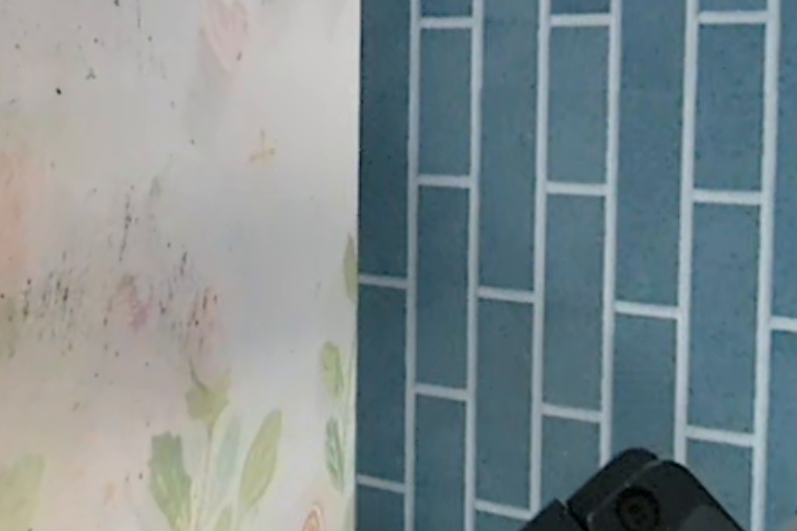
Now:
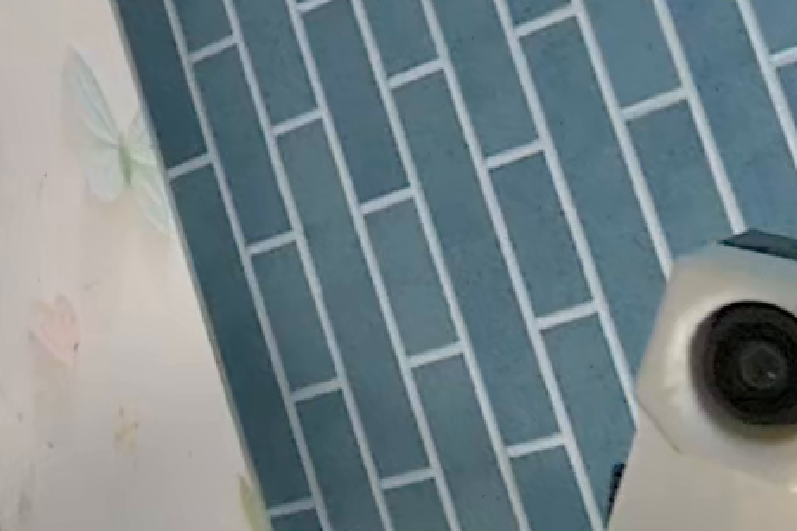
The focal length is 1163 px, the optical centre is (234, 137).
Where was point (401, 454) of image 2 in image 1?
[508, 270]
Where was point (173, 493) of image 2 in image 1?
[288, 224]
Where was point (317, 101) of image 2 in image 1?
out of view
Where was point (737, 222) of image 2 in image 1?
out of view
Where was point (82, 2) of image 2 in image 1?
out of view
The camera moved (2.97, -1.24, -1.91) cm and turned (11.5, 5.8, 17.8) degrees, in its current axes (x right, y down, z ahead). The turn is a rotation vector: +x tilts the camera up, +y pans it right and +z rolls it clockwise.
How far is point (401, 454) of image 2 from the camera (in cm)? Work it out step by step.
In image 1: (508, 270)
Lens distortion: small, but non-square pixels can throw off triangulation
Depth by eye ≈ 71.4 cm
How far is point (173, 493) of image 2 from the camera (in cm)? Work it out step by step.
In image 1: (288, 224)
Lens distortion: small, but non-square pixels can throw off triangulation
Depth by eye ≈ 59.0 cm
